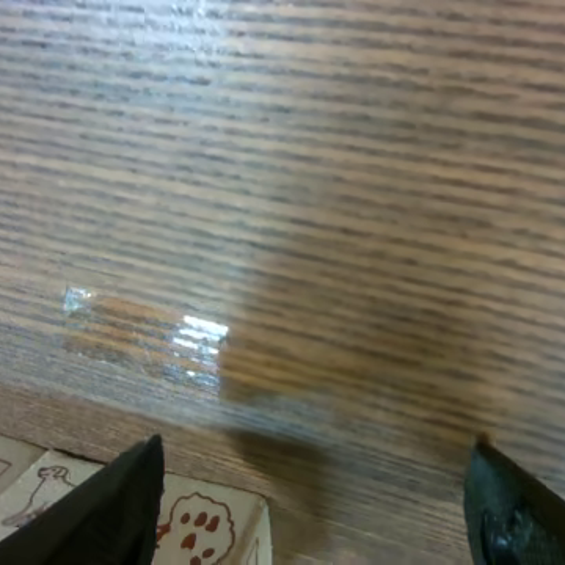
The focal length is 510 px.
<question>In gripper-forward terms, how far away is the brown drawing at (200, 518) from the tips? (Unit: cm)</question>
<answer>0.8</answer>
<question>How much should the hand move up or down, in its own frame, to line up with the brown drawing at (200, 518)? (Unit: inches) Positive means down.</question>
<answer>0.9</answer>
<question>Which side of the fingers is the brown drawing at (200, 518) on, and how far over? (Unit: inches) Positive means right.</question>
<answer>-1.0</answer>
